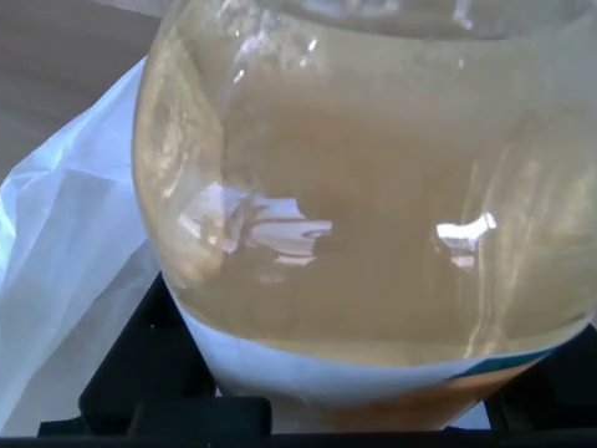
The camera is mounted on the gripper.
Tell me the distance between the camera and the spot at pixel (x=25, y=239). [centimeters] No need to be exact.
Approximately 28cm.
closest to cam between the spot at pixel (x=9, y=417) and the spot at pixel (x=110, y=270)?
Going with the spot at pixel (x=9, y=417).
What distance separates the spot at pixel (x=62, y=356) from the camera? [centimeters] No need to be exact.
That's 28cm.
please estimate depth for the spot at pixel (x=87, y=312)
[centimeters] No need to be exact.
It's 30cm away.
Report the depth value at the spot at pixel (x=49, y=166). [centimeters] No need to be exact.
About 27cm.
